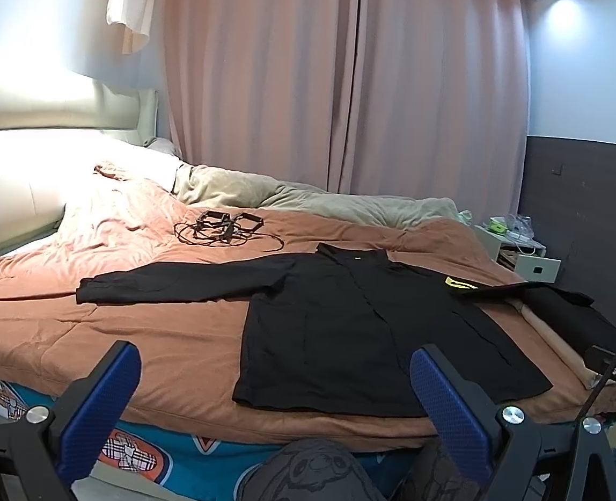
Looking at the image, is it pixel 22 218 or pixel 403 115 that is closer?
pixel 22 218

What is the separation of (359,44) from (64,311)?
201.7 centimetres

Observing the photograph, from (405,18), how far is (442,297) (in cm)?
187.5

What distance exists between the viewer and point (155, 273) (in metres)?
0.746

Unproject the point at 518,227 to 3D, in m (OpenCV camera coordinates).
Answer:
(1.453, -0.151, 1.929)

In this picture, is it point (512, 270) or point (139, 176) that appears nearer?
point (139, 176)

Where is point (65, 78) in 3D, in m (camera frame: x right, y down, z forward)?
(-0.996, -0.737, 0.969)

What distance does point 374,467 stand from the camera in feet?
1.379

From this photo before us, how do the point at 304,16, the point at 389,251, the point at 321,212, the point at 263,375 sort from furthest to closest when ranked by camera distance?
the point at 304,16 > the point at 321,212 > the point at 389,251 > the point at 263,375

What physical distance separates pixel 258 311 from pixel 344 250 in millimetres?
512

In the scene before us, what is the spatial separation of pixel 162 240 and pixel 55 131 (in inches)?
27.50

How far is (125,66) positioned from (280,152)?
1168 mm

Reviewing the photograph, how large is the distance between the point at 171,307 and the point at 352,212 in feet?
3.351

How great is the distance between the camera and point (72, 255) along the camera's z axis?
795 mm

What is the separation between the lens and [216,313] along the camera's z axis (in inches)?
25.53

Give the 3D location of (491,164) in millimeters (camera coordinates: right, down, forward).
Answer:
(1298, -588, 1998)

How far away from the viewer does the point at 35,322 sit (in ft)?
1.482

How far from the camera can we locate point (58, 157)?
3.179 feet

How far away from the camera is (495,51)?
174.5cm

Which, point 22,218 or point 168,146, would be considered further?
point 168,146

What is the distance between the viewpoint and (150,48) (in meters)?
1.719

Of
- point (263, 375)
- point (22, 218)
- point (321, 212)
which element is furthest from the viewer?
point (321, 212)

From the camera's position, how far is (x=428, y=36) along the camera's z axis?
1.739 metres
